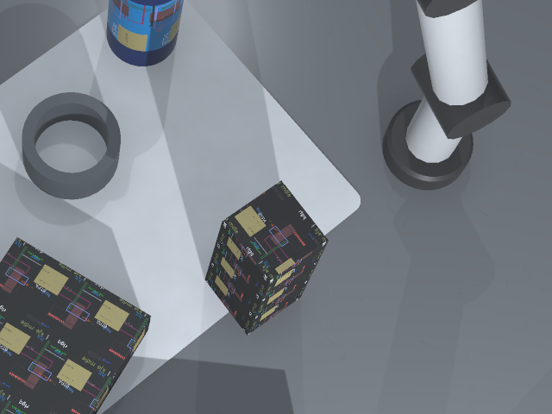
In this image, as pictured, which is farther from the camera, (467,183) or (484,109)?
(467,183)

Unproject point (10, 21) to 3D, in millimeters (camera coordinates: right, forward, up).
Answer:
(-282, 1875, 197)

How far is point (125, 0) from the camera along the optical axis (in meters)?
1.739

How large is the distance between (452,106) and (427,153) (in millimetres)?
141

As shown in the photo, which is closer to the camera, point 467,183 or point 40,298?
point 40,298

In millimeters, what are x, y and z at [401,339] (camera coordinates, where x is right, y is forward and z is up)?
(129, 1814, -136)

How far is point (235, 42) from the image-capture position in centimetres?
189.9

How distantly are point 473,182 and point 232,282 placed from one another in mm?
316

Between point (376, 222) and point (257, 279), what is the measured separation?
0.815 feet

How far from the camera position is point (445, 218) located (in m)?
1.863

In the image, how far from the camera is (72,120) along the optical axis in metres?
1.845

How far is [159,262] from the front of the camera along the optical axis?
1.807 m

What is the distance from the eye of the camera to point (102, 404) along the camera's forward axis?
175.1cm

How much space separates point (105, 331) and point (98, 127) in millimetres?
234

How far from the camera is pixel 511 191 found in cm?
188.2

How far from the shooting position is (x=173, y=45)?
1.872 meters

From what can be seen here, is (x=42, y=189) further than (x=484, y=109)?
Yes

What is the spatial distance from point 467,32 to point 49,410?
0.553 metres

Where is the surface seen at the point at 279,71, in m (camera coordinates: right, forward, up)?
(0.003, 1.895, 0.146)

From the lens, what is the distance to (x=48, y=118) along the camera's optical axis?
1817 millimetres

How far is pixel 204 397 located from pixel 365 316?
0.616ft
